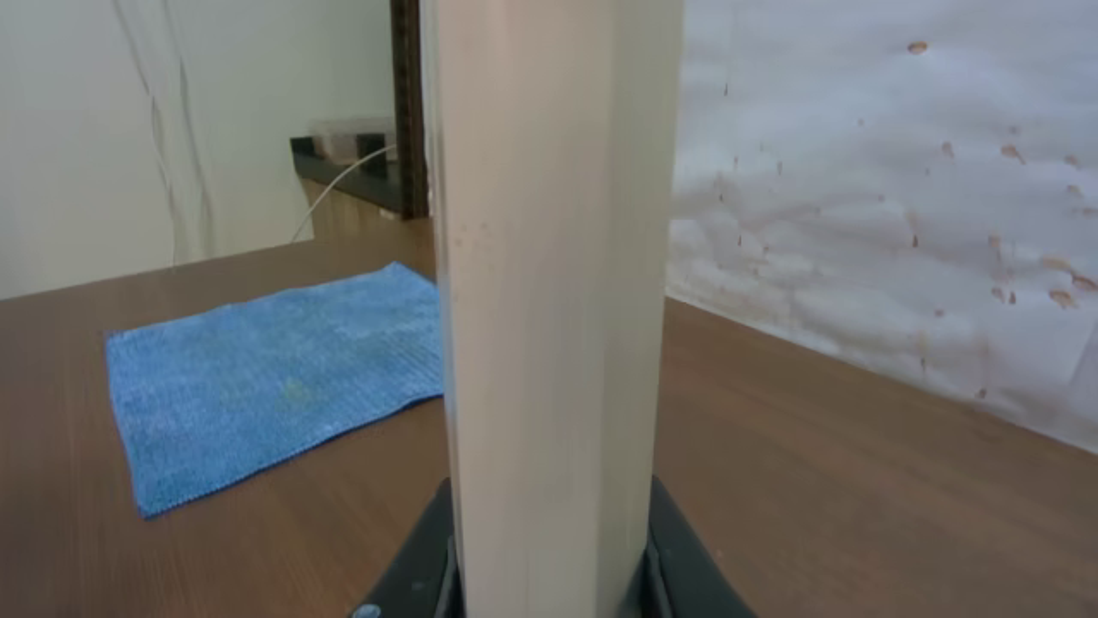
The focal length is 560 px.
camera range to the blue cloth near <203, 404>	43.5 cm
